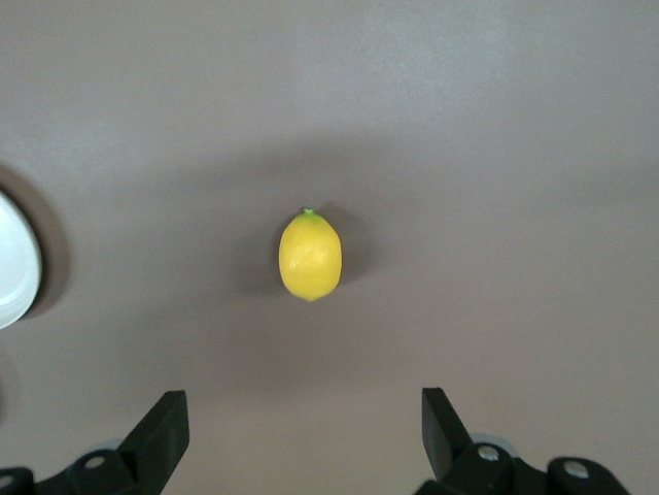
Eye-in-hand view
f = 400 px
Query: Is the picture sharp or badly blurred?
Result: Fairly sharp
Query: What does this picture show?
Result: A yellow lemon sits on a plain greyish surface, with part of a round white object at the left edge and two black gripper fingers at the bottom.
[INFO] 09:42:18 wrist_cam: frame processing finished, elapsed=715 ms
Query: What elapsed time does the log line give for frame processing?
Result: The log line gives an elapsed time of 715 ms.
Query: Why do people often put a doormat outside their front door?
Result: It lets people wipe dirt and water off their shoes before they come inside.
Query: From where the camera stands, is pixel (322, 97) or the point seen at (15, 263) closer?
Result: pixel (322, 97)
